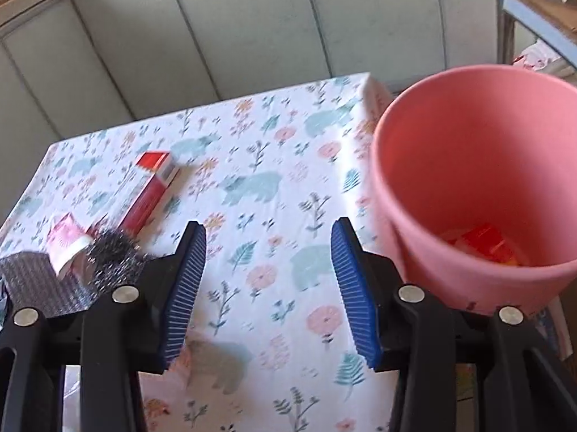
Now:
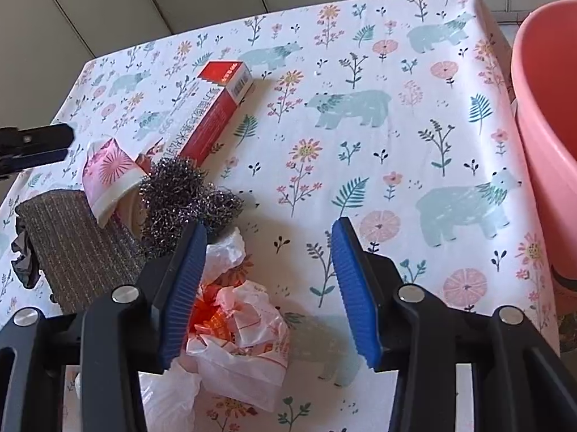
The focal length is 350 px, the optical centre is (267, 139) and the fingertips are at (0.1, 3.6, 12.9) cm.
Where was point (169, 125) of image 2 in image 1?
[113, 204]
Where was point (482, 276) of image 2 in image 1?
[339, 311]
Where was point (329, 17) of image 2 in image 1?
[244, 109]
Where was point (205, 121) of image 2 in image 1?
[139, 200]
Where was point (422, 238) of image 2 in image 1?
[293, 284]
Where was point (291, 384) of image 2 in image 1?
[193, 391]
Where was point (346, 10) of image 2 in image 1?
[258, 103]
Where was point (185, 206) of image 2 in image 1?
[120, 263]
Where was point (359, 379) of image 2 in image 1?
[241, 389]
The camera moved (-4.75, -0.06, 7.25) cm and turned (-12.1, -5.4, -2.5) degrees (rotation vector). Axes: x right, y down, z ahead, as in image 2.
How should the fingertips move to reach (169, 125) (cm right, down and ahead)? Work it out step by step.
In image 1: (113, 204)
Lens distortion: too large to triangulate
Estimated depth ≈ 27.5 cm
Right of the camera ≈ -7.9 cm
Down from the camera ≈ -1.1 cm
Offset = (right, down, depth) - fingertips = (-7.9, -1.1, 27.5) - (0.1, 3.6, 12.9) = (-8.0, -4.7, 14.6) cm
Between the fingers? no
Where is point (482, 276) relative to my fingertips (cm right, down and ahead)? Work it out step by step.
In image 1: (339, 311)
Lens distortion: too large to triangulate
Estimated depth ≈ 14.4 cm
Right of the camera ≈ 11.0 cm
Down from the camera ≈ 7.0 cm
Offset = (right, down, depth) - fingertips = (11.0, 7.0, 14.4) - (0.1, 3.6, 12.9) = (10.9, 3.4, 1.5) cm
Between the fingers? no
